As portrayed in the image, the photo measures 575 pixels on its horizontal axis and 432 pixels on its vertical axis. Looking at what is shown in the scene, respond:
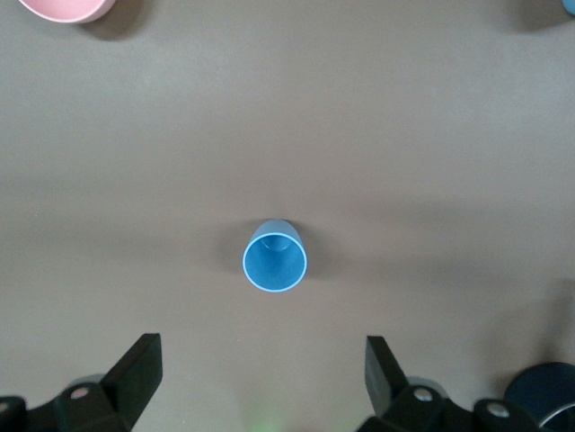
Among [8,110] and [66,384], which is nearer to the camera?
[8,110]

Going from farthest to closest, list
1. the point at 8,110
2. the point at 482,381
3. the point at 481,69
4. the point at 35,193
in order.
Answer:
the point at 482,381 → the point at 35,193 → the point at 8,110 → the point at 481,69

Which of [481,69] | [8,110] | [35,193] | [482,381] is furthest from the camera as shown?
[482,381]

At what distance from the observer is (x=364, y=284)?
21.54 inches

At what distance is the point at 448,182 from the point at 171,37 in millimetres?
432

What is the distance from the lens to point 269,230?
0.438 metres

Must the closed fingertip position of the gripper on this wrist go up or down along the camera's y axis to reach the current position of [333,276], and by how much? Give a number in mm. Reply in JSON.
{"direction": "down", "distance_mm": 33}

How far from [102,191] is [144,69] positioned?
7.44 inches

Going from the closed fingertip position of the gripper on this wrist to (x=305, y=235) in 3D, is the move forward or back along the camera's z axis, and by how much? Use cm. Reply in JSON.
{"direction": "forward", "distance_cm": 36.5}

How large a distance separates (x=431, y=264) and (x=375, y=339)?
17.05 inches

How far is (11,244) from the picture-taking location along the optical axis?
0.553 meters

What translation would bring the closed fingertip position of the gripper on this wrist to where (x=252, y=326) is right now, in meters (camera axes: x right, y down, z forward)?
(-0.052, 0.121, 0.413)

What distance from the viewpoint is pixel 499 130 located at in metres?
0.475

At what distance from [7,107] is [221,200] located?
0.330 meters

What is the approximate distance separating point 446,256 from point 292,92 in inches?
13.10

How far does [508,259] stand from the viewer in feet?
1.725

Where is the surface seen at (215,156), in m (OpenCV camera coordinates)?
(-0.107, -0.088, 0.500)

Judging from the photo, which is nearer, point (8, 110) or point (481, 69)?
point (481, 69)

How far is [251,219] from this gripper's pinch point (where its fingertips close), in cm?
36.8

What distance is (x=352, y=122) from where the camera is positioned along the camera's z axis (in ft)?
1.575

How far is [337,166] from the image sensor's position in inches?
19.59

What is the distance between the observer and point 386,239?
0.525 meters

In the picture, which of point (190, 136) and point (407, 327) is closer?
point (190, 136)

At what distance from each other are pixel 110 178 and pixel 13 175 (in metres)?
0.149

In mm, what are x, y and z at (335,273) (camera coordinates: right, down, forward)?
(71, 87, 544)

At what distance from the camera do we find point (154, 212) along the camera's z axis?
20.79 inches

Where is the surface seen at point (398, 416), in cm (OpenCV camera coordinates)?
(3.0, 5.5, 9.5)
